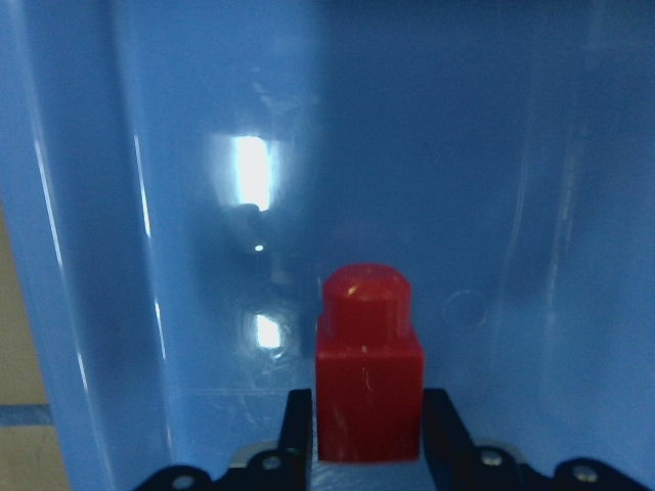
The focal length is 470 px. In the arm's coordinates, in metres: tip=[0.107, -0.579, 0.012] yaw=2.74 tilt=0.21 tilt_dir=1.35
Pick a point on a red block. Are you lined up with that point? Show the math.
Red block: pixel (369, 353)
Where the gripper would land: (367, 417)
Gap right in the image ≈ -0.001 m
Gap up in the image ≈ 0.032 m
Image right, in the arm's axes = (cos(yaw), sin(yaw)) = (cos(2.74), sin(2.74)) = (-0.920, 0.391)
Image up, in the arm's axes = (-sin(yaw), cos(yaw)) = (-0.391, -0.920)
Move = gap right * image right + gap up * image up = -0.001 * (-0.920, 0.391) + 0.032 * (-0.391, -0.920) = (-0.012, -0.030) m
Goal = tip + move = (0.107, -0.579) + (-0.012, -0.030) = (0.095, -0.609) m
Length of the move = sqrt((-0.012)^2 + (-0.030)^2) = 0.032 m
Lined up (within 0.02 m)? 0.032 >= 0.02, so no
